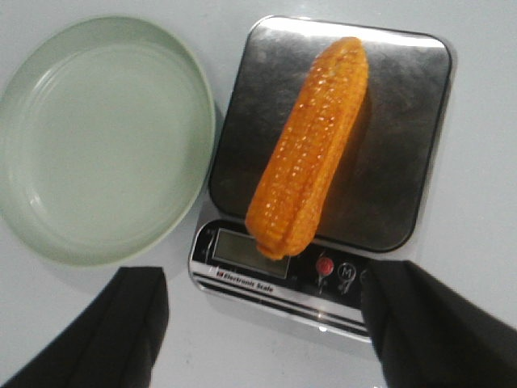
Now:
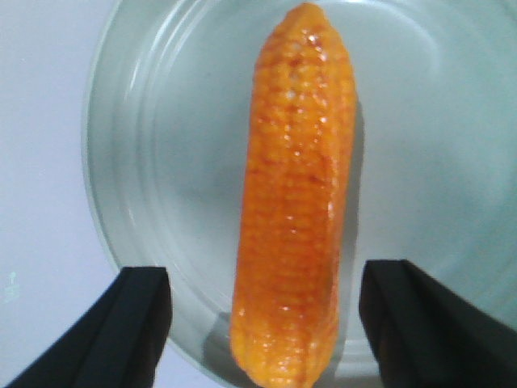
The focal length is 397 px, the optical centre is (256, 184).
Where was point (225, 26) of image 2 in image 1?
[74, 80]
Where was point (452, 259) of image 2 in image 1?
[158, 192]
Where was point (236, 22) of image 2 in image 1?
[79, 79]
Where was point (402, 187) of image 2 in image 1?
[142, 159]
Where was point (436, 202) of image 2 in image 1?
[155, 166]
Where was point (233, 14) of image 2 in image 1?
[78, 75]
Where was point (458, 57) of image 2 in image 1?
[167, 104]
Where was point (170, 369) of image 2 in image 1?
[19, 264]
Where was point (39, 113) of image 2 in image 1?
out of view
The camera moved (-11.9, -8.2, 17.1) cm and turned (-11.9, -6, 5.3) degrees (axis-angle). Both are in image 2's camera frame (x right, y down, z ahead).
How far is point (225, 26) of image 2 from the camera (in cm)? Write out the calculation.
Same point in image 1: (74, 80)
Lens distortion: small
Without the rotation = (74, 80) rotated by (11.9, 6, -5.3) degrees = (98, 9)
Disparity in x = 98 − 225 = -127 px
Pixels from centre = 98 − 256 = -158 px
Depth = (focal length × move right − pixels from centre × move ahead) / disparity = (397 × (-11.9) − (-158) × 17.1) / (-127) = (-4724.3 − (-2701.8)) / (-127) = -2022.5 / (-127) = 15.9 cm
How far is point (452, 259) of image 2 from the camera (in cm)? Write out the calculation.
Same point in image 1: (158, 192)
Lens distortion: small
Without the rotation = (158, 192) rotated by (11.9, 6, -5.3) degrees = (197, 117)
Disparity in x = 197 − 452 = -255 px
Pixels from centre = 197 − 256 = -59 px
Depth = (focal length × move right − pixels from centre × move ahead) / disparity = (397 × (-11.9) − (-59) × 17.1) / (-255) = (-4724.3 − (-1008.9)) / (-255) = -3715.4 / (-255) = 14.6 cm
